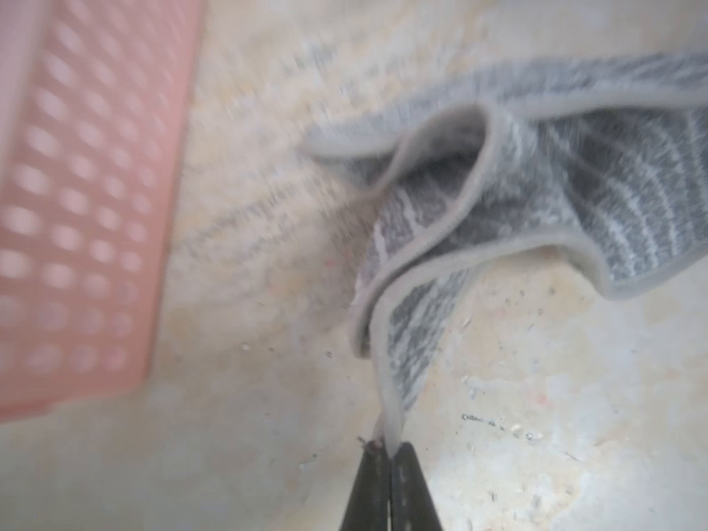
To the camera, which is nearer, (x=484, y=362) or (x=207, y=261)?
(x=484, y=362)

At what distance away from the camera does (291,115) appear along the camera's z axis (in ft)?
0.600

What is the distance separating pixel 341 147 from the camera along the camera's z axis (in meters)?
0.167

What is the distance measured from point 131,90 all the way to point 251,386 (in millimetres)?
146

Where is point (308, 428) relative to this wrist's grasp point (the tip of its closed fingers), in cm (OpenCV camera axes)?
(-2.8, 2.1, 4.9)

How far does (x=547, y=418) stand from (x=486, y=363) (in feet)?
0.116

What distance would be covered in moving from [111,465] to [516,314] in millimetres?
209

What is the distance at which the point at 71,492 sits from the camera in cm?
14.9

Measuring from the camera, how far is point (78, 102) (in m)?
0.128

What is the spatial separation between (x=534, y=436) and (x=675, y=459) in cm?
6.4

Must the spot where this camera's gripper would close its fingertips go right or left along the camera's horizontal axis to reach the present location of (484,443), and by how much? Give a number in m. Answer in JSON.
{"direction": "right", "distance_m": 0.054}

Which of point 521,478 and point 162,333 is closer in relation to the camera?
point 521,478

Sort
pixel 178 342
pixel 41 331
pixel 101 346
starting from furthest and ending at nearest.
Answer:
1. pixel 178 342
2. pixel 101 346
3. pixel 41 331

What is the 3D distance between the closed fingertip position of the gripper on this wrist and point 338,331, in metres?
0.063

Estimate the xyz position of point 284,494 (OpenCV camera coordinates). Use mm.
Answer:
(-32, 99, 138)

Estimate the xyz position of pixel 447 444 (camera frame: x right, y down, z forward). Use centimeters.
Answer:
(4.4, 7.8, 13.4)

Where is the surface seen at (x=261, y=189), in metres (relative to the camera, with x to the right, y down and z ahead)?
(-0.052, -0.040, 0.174)

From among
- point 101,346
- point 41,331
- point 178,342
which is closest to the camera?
point 41,331

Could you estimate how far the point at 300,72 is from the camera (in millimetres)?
189

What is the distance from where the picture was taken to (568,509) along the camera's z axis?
0.403 feet

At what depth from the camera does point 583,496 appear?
4.87 inches

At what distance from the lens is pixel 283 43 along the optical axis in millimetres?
195

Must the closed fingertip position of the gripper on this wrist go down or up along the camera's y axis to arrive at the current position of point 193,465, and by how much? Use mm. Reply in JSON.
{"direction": "down", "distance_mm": 37}

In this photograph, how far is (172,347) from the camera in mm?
159

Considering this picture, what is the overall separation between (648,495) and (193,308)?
0.763 feet

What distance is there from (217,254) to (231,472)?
0.102 metres
